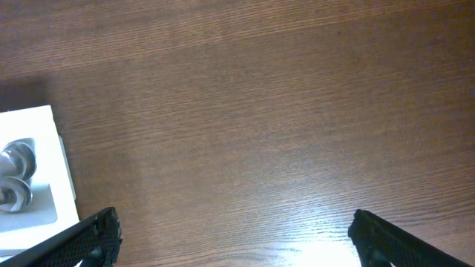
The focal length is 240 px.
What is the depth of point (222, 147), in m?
0.29
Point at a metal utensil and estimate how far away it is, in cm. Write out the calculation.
Position in the image: (15, 191)
Edges: (16, 178), (16, 211)
Size in pixels = 211 − 178 = 33 px
Real size ≈ 3.5 cm
Depth = focal length × real size / size in pixels = 240 × 3.5 / 33 = 25.5 cm
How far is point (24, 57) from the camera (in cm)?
27.8
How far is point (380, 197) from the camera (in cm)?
30.4
